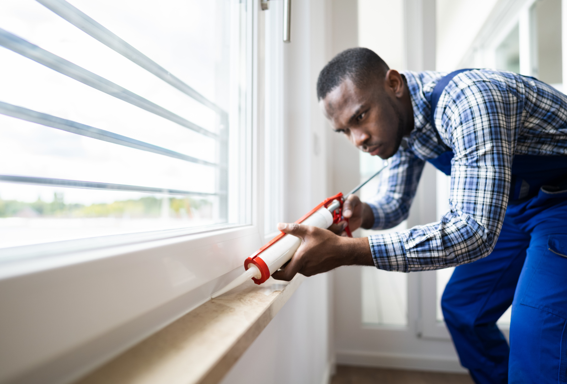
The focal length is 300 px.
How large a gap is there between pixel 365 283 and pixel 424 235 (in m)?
1.09

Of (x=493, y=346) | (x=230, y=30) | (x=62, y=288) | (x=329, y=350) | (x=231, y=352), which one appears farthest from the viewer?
(x=329, y=350)

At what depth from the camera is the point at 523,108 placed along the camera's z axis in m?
0.73

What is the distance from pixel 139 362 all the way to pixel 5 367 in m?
0.11

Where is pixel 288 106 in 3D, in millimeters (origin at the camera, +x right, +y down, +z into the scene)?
(17, -304, 1088)

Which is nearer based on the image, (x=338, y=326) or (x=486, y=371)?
(x=486, y=371)

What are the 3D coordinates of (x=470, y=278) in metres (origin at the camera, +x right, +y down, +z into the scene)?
(0.66, 0.31, 1.08)

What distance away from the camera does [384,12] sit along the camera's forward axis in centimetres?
157

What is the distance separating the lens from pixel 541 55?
1.48 meters

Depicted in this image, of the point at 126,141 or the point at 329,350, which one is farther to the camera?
the point at 329,350

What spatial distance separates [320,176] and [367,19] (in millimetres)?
918

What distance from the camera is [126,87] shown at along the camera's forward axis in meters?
0.42

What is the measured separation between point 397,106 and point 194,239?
31.1 inches

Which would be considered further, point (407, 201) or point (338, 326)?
point (338, 326)

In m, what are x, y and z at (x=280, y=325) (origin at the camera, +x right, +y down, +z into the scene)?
(-0.01, 0.32, 0.73)

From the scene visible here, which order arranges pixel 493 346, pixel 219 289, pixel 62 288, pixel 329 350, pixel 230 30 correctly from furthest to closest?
pixel 329 350 → pixel 493 346 → pixel 230 30 → pixel 219 289 → pixel 62 288

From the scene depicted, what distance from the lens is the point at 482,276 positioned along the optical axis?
1058 mm

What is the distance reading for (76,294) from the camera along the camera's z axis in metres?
0.25

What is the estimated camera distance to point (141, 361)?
291 mm

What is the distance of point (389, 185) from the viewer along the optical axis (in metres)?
1.25

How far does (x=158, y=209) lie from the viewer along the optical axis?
28.4 inches

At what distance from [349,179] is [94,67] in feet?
4.49

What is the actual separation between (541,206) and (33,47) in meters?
1.16
